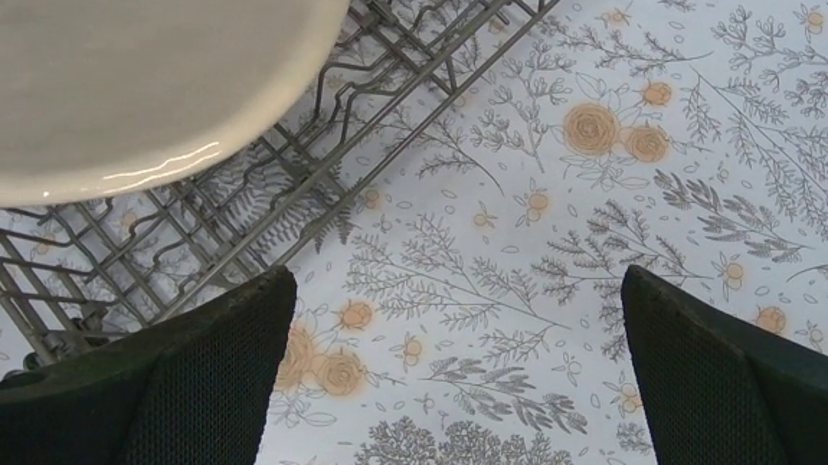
(1) Must the pale plate located at 159,46 go left or right to be in the horizontal centre of the picture?
Solution: right
(2) If the gripper travels 100 mm the way it's pointing, do its fingertips stop short of the point level with the pale plate located at 159,46?
Solution: nope
